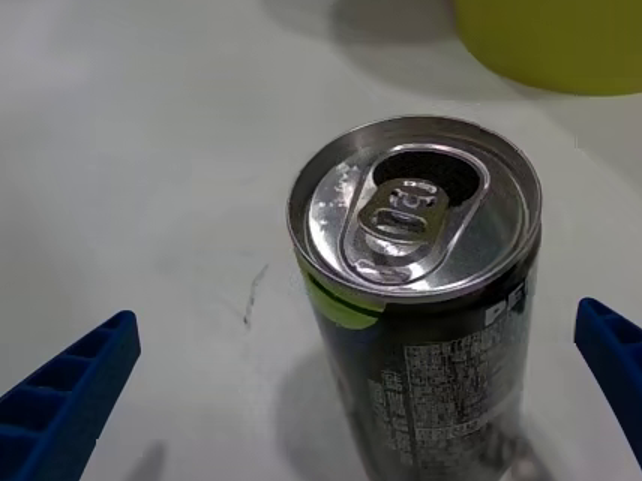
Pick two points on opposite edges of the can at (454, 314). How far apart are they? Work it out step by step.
Actual size ≈ 4.7 cm
Opposite edges: (315, 314), (531, 314)
Size in pixels = 531 - 315 = 216 px
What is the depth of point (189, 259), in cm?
25.1
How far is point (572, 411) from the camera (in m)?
0.184
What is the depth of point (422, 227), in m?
0.118
